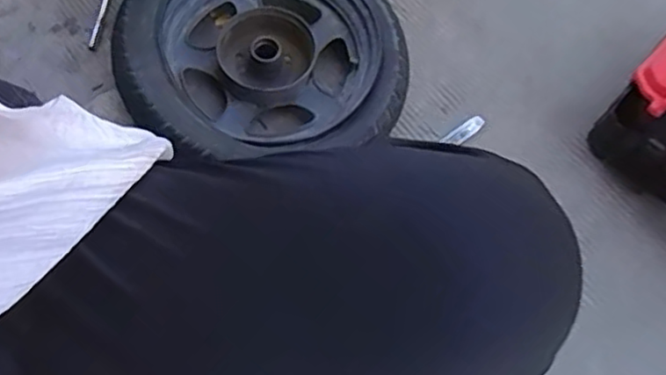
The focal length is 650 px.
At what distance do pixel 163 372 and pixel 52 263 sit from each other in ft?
0.240

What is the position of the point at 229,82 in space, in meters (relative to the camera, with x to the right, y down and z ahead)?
(-0.133, -0.131, 0.806)

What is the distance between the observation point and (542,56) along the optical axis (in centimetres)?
90.7

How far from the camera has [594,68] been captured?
2.952 feet

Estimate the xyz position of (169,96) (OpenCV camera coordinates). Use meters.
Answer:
(-0.185, -0.102, 0.707)

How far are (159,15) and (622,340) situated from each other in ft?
2.061

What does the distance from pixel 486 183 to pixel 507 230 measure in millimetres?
24

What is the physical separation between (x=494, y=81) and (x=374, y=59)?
0.161 meters

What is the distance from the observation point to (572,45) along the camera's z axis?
91.6 centimetres

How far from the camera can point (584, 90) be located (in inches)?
34.71

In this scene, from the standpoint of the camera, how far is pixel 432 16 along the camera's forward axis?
0.924 meters

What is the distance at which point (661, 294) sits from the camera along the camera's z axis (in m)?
0.815

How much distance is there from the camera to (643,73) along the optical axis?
0.792 m

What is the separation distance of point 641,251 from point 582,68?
0.771 ft

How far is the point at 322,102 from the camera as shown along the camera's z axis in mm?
814

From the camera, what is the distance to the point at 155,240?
11.86 inches

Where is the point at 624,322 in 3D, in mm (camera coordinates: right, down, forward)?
(294, 145, 783)
